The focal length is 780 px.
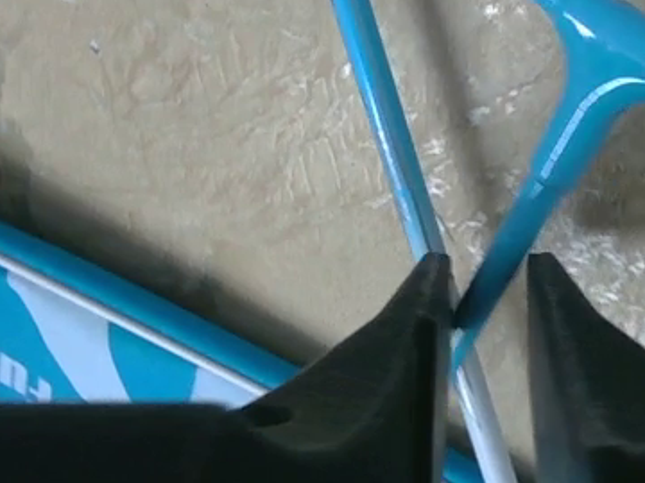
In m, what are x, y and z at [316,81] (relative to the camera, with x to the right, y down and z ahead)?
(-0.001, -0.035, 0.172)

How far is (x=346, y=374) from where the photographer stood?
9.0cm

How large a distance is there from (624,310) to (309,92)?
0.083 metres

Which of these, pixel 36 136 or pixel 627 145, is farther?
pixel 36 136

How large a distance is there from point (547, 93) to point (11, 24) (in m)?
0.144

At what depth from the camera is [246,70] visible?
0.181 m

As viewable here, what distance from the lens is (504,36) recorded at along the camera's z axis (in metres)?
0.143

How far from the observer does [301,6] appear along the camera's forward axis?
165mm

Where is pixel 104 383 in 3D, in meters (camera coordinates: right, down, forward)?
(-0.058, 0.039, 0.235)

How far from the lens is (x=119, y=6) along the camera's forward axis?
0.636ft

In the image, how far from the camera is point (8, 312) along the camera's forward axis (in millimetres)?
240

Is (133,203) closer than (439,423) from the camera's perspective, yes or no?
No

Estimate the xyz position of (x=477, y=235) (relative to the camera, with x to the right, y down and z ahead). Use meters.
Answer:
(0.034, -0.001, 0.167)

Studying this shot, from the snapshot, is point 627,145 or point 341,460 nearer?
point 341,460

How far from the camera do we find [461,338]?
14.6 centimetres

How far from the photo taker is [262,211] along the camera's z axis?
19.8 cm

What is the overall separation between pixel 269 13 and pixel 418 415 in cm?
11.1

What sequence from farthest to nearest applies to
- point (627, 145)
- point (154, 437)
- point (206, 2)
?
point (206, 2) → point (627, 145) → point (154, 437)

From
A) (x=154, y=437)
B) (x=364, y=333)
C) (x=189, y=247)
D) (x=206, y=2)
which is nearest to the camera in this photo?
(x=154, y=437)

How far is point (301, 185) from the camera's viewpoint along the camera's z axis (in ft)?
0.616

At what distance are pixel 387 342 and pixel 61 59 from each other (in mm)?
147

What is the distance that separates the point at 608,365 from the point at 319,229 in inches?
4.38

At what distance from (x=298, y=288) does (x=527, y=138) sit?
0.255 ft
